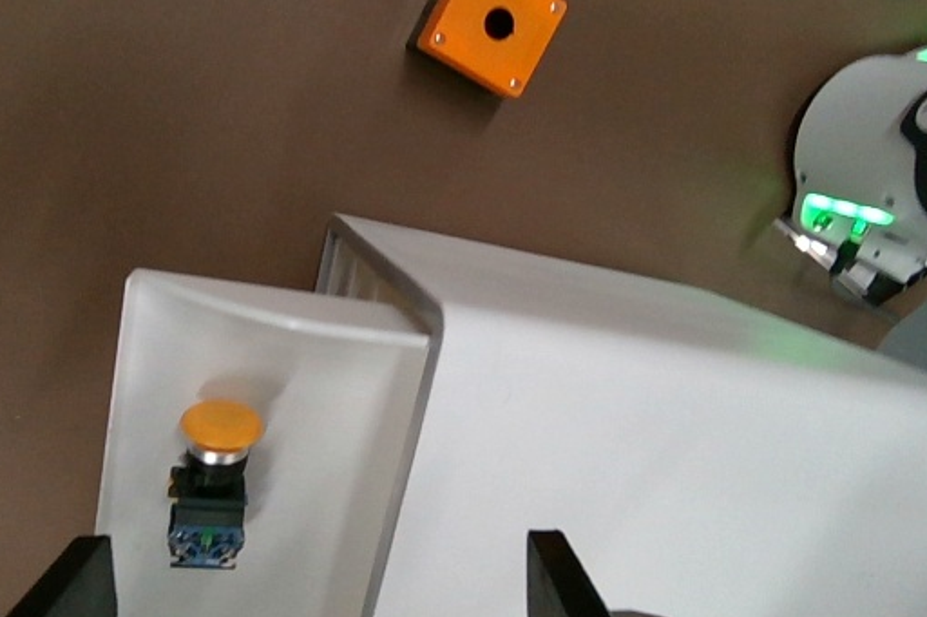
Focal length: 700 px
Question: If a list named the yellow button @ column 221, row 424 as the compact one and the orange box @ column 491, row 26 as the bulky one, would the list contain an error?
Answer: no

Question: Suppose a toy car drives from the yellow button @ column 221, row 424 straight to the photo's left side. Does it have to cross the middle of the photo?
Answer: no

